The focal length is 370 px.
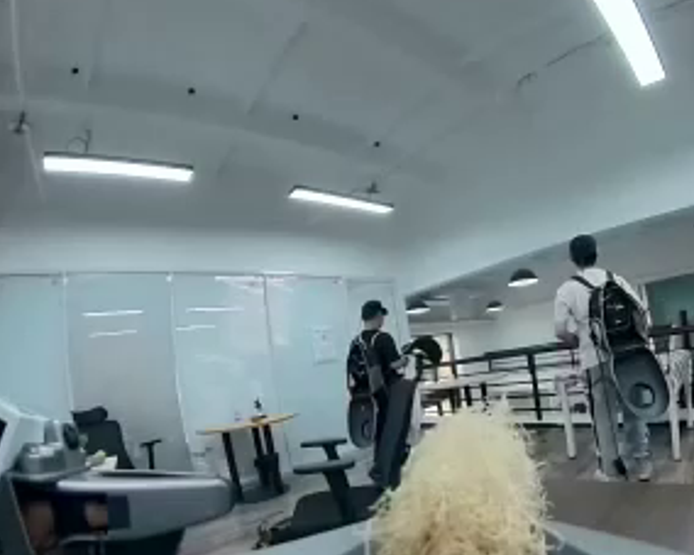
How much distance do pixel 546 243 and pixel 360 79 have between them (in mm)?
2611

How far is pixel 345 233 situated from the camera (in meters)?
5.49

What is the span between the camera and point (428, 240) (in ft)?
17.41

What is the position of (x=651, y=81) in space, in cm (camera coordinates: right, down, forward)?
(202.2, -155.2, 195.1)

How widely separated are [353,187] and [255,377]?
9.134ft

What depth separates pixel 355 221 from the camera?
564.5cm

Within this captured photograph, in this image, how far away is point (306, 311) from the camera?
4870mm

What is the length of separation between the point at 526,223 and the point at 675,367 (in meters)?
2.38

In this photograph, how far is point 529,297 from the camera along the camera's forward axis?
497.4cm

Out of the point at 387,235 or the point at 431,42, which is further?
the point at 387,235

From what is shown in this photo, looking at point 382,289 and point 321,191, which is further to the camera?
point 382,289

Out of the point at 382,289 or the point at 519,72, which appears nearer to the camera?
the point at 519,72

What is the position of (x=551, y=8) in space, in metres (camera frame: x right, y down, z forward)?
(1.404, -2.225, 2.356)

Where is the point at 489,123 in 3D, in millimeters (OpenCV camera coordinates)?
(1489, -1783, 3845)

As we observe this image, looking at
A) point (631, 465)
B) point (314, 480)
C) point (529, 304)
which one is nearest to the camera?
point (631, 465)

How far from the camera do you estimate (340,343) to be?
4.93m

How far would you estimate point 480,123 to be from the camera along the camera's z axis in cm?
388.1

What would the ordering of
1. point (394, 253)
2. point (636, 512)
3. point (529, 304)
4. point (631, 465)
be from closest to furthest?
point (636, 512)
point (631, 465)
point (529, 304)
point (394, 253)

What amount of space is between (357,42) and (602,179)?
2.72 metres

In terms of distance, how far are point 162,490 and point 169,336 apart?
13.886ft

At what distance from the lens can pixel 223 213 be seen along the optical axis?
4720mm

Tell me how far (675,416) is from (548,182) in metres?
2.87

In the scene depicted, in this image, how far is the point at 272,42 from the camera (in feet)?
10.15
